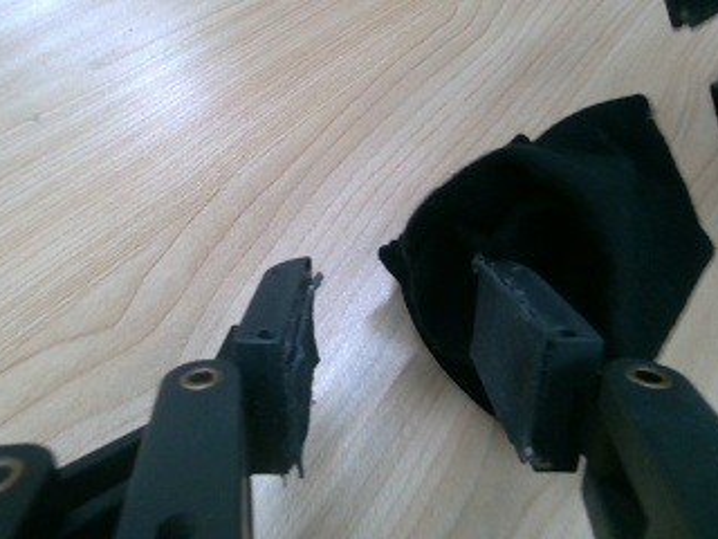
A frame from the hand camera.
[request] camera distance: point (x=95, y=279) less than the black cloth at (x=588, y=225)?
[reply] nope
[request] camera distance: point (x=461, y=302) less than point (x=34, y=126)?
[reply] yep
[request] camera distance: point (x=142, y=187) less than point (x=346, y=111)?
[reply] yep
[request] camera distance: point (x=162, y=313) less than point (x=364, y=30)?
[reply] yep
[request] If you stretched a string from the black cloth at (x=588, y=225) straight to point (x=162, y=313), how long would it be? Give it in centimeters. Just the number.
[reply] 11.9
